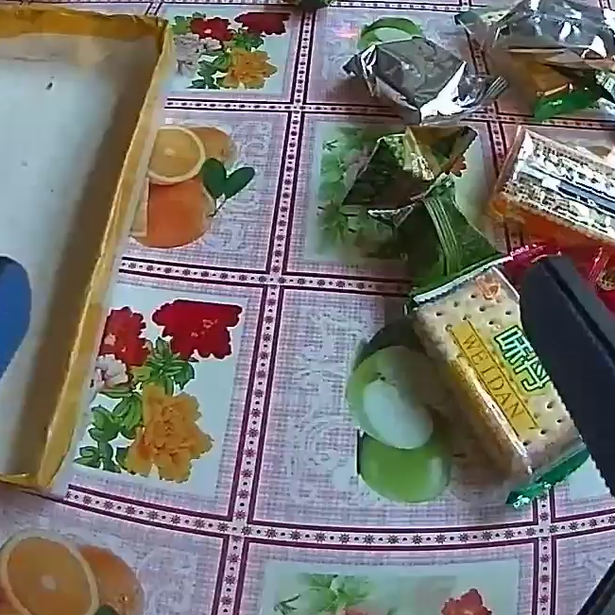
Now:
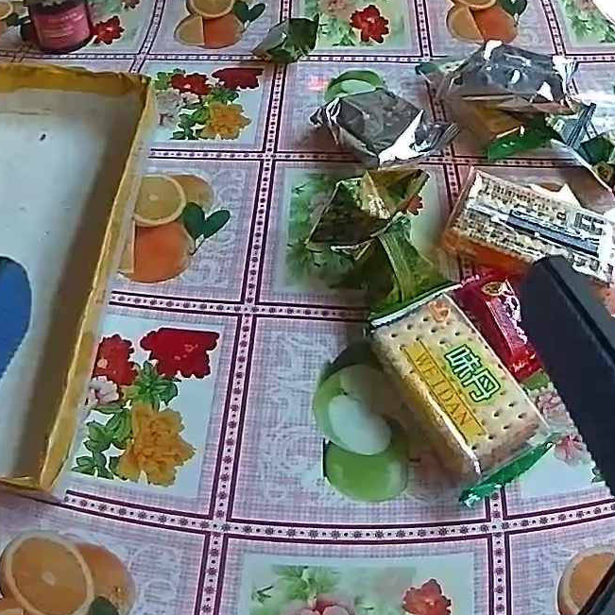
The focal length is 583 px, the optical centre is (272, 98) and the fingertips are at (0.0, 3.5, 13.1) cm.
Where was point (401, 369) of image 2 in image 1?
[447, 353]
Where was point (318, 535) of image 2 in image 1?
[350, 539]
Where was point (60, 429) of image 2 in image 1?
[62, 418]
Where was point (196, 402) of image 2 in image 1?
[214, 386]
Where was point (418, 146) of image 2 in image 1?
[461, 101]
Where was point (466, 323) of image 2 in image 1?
[516, 301]
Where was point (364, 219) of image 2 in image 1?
[405, 180]
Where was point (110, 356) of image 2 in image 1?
[118, 332]
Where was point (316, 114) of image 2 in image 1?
[349, 63]
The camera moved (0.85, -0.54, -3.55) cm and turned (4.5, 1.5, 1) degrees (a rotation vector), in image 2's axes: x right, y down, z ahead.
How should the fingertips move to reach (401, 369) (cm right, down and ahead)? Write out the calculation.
Match in image 1: (447, 353)
Lens distortion: too large to triangulate
Estimated depth ≈ 24.4 cm
Right of the camera ≈ 5.9 cm
Down from the camera ≈ 12.5 cm
Offset = (right, down, depth) - fingertips = (5.9, 12.5, 24.4) - (0.0, 3.5, 13.1) = (5.9, 9.0, 11.3) cm
Would closing now pinch that exact spot? no
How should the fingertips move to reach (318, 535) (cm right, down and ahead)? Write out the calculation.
Match in image 1: (350, 539)
Lens distortion: large, but it mostly cancels out here
Without the rotation = (350, 539) rotated by (-4.5, -1.5, -1) degrees = (348, 613)
Shift in y = 613 - 535 = 78 px
Pixels from centre = 613 - 98 = 515 px
Depth = (focal length * move down - pixels from centre * move ahead) / shift = (583 * (-0.54) - 515 * (-3.55)) / 78 = (-314.82 - (-1828.25)) / 78 = 1513.43 / 78 = 19.4 cm
Right of the camera ≈ 1.9 cm
Down from the camera ≈ 18.3 cm
Offset = (right, down, depth) - fingertips = (1.9, 18.3, 19.4) - (0.0, 3.5, 13.1) = (1.9, 14.8, 6.3) cm
Would closing now pinch that exact spot? no
